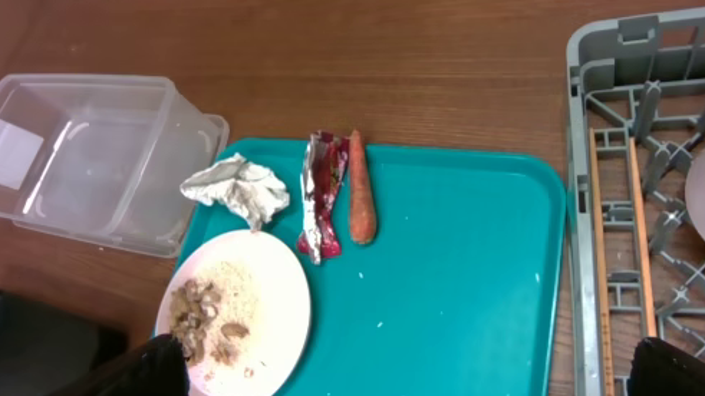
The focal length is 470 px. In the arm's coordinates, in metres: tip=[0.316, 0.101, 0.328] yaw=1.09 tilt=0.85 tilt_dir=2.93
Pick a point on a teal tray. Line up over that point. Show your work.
Teal tray: pixel (421, 372)
Going straight down, the gripper lands at: (521, 372)
Gap right in the image ≈ -0.088 m
Gap up in the image ≈ 0.000 m
Image right, in the arm's axes = (cos(yaw), sin(yaw)) = (cos(1.09), sin(1.09)) = (0.462, 0.887)
Image up, in the arm's axes = (-sin(yaw), cos(yaw)) = (-0.887, 0.462)
Move = gap right · image right + gap up · image up = -0.088 · (0.462, 0.887) + 0.000 · (-0.887, 0.462) = (-0.041, -0.078) m
Target = tip + move = (0.316, 0.101) + (-0.041, -0.078) = (0.275, 0.023) m
Distance to move = √((-0.041)² + (-0.078)²) = 0.088 m
Lined up to begin with (within 0.02 m)? 0.088 ≥ 0.02, so no
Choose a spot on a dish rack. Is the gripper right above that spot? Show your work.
Dish rack: pixel (679, 72)
Going straight down, the gripper lands at: (521, 372)
Gap right in the image ≈ 0.161 m
Gap up in the image ≈ 0.250 m
Image right, in the arm's axes = (cos(yaw), sin(yaw)) = (cos(1.09), sin(1.09)) = (0.462, 0.887)
Image up, in the arm's axes = (-sin(yaw), cos(yaw)) = (-0.887, 0.462)
Move = gap right · image right + gap up · image up = 0.161 · (0.462, 0.887) + 0.250 · (-0.887, 0.462) = (-0.147, 0.258) m
Target = tip + move = (0.316, 0.101) + (-0.147, 0.258) = (0.169, 0.359) m
Distance to move = √((-0.147)² + 0.258²) = 0.297 m
Lined up (within 0.02 m)? 0.297 ≥ 0.02, so no
